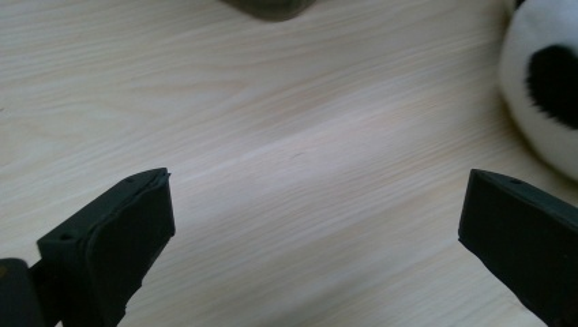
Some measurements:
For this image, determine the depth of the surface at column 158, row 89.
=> approximately 17.7 cm
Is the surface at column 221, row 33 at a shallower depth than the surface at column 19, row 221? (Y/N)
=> N
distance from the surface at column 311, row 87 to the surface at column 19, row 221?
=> approximately 16.4 cm
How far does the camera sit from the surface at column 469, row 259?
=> approximately 14.0 cm
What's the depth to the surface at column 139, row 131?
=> approximately 16.2 cm
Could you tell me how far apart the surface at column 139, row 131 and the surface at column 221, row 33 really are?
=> approximately 9.1 cm
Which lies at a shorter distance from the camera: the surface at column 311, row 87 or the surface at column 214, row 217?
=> the surface at column 214, row 217
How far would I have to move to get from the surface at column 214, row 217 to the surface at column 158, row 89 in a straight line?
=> approximately 8.9 cm
